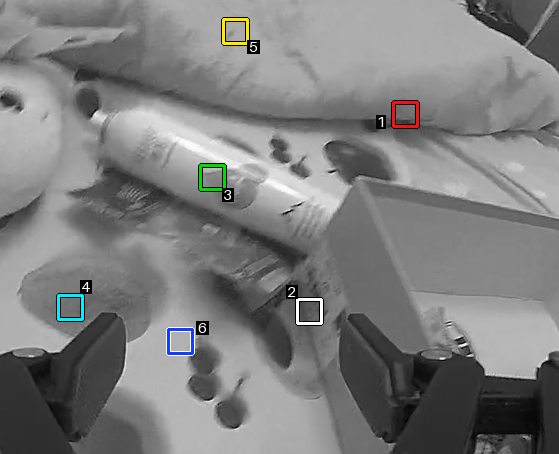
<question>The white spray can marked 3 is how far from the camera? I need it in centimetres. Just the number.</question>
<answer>47.2</answer>
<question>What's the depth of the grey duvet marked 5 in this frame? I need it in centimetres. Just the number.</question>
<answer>63.0</answer>
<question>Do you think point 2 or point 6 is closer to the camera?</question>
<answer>point 6</answer>
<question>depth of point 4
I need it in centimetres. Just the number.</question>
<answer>38.1</answer>
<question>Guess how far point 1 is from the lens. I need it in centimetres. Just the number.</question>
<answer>71.2</answer>
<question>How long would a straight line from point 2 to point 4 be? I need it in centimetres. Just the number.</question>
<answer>18.7</answer>
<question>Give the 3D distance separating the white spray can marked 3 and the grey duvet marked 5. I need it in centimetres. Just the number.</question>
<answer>24.0</answer>
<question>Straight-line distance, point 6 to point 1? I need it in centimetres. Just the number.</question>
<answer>44.4</answer>
